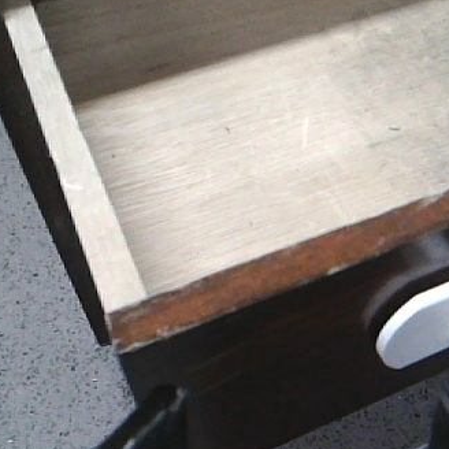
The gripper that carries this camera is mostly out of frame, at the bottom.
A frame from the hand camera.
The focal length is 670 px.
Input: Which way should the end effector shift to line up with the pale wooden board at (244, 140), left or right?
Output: left
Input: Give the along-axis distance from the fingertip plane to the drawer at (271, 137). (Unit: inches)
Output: 6 in
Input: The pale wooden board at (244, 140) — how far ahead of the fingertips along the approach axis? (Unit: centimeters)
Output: 16 cm
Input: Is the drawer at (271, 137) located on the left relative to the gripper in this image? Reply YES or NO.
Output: YES
